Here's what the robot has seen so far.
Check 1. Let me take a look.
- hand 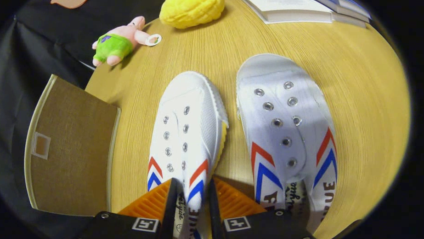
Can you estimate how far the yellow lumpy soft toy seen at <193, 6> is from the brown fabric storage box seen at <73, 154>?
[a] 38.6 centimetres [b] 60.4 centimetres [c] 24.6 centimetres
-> [a]
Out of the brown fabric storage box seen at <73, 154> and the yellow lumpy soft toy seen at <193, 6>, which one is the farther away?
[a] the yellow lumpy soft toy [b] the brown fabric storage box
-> [a]
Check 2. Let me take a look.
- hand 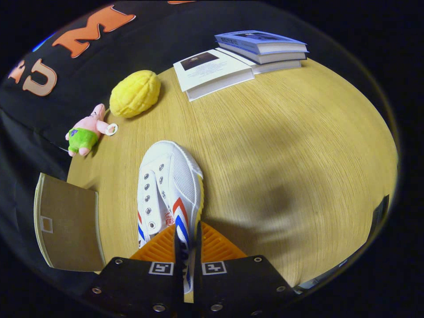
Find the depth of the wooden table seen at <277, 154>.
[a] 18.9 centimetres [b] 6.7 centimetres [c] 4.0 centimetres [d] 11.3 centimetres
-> [a]
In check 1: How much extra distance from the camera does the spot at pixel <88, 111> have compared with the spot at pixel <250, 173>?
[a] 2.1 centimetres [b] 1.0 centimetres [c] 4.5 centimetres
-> [c]
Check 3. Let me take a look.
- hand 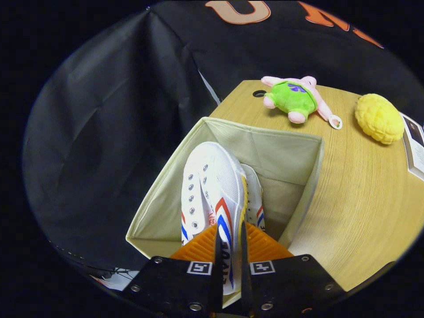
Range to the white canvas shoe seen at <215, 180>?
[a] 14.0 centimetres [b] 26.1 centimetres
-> [a]
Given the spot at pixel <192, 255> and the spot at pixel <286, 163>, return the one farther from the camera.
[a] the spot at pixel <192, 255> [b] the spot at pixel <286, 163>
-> [b]
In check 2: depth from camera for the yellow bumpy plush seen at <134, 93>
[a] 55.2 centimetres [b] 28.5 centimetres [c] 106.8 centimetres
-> [b]
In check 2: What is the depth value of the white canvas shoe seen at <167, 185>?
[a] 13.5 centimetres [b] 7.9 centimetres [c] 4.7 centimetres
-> [a]
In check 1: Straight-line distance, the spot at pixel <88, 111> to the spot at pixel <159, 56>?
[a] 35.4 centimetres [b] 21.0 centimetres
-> [b]
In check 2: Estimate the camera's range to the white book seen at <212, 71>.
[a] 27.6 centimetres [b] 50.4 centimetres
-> [a]
